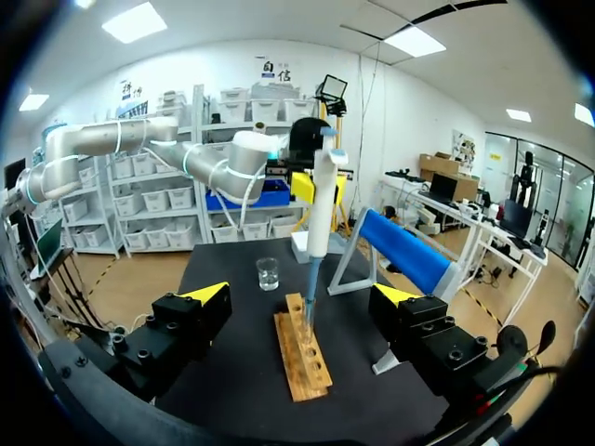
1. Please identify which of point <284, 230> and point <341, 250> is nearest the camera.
point <341, 250>
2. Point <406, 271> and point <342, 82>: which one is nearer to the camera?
point <406, 271>
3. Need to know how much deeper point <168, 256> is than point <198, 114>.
roughly 0.42 m
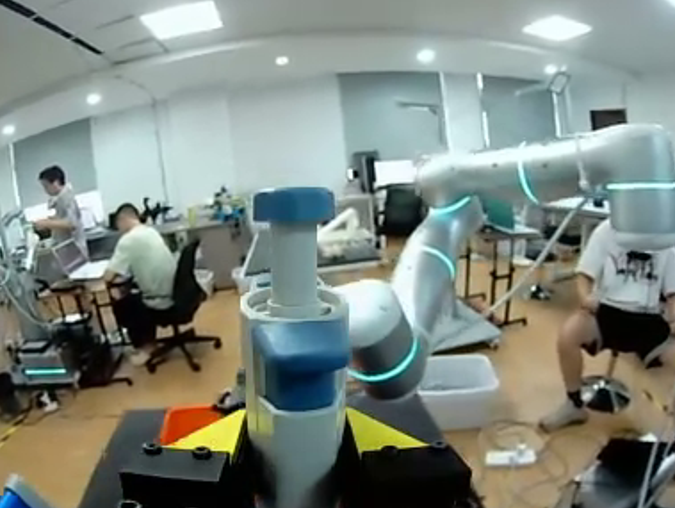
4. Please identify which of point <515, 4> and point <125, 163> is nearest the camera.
point <515, 4>
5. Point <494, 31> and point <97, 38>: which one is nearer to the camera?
point <97, 38>
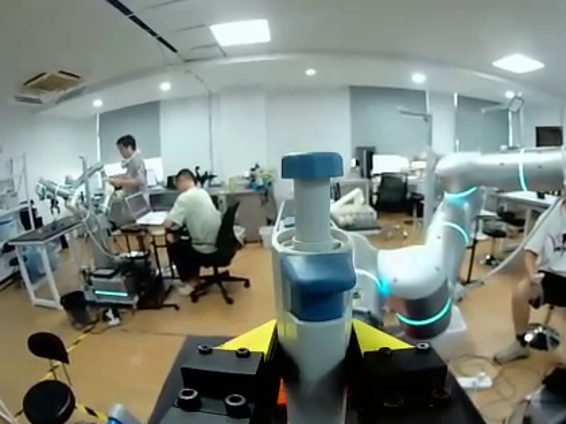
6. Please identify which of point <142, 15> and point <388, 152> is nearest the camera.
point <142, 15>
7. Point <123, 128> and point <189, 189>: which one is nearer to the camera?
point <189, 189>
